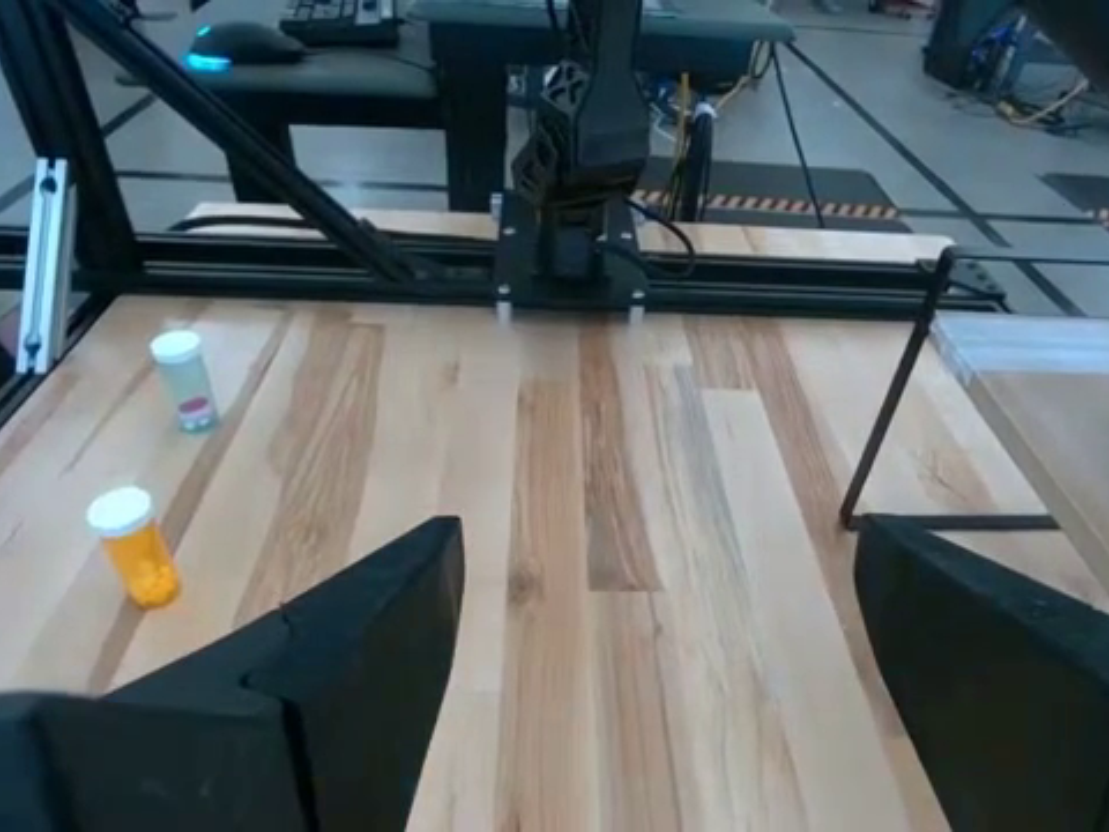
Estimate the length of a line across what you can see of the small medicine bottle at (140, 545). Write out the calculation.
Real span ≈ 2.5 cm
Edges: (111, 562), (161, 534)
Apparent span = √((161 - 111)² + (562 - 534)²) = 57 px
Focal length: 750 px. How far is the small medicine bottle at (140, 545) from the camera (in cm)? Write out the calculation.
Depth = focal length × real span / apparent span = 750 × 2.5 / 57 = 32.9 cm
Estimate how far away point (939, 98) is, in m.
4.212
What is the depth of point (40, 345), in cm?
51.3
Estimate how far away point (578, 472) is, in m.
0.472
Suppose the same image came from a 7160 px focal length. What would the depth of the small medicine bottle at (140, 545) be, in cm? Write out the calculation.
Depth = focal length × real span / apparent span = 7160 × 2.5 / 57 = 314.0 cm
